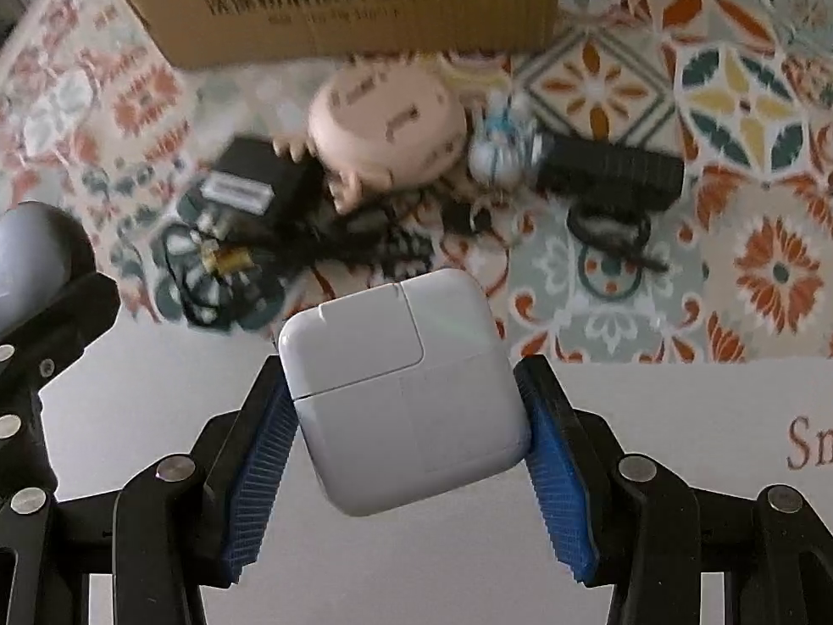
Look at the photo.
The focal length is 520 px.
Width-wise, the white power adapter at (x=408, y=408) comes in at 4 cm.
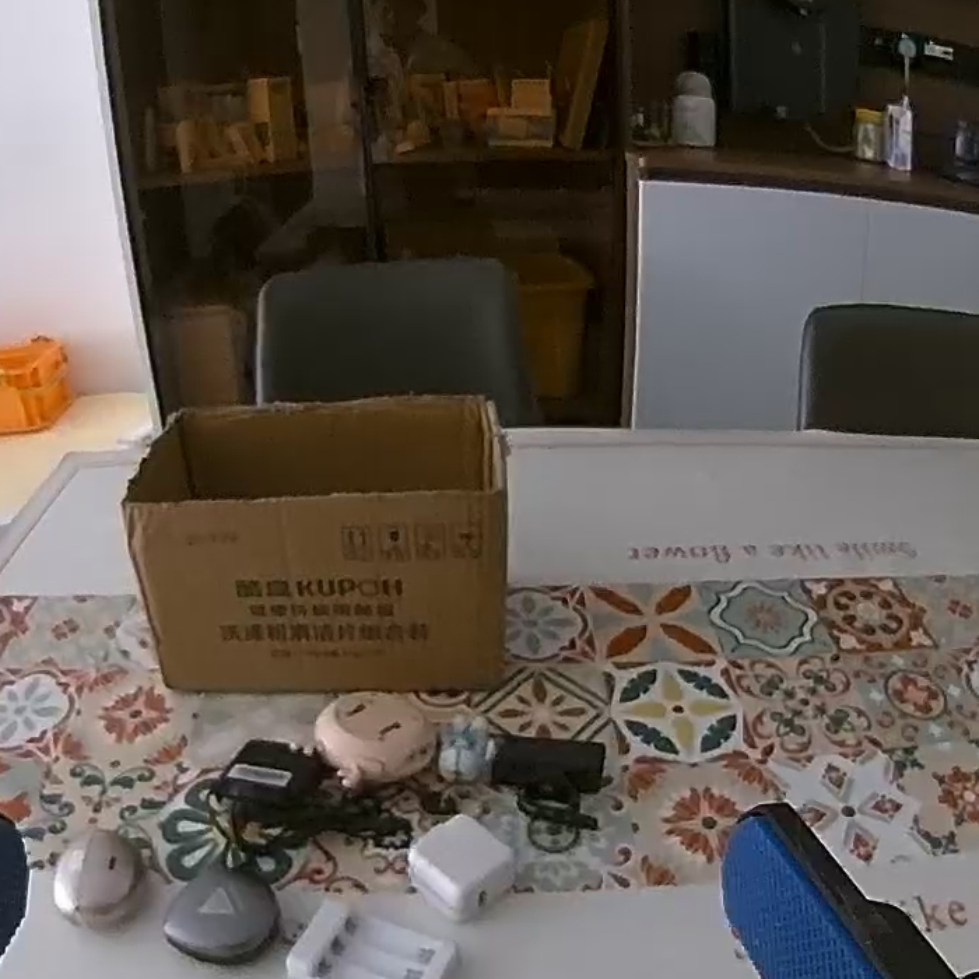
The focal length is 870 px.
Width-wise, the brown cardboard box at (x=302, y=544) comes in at 23 cm.
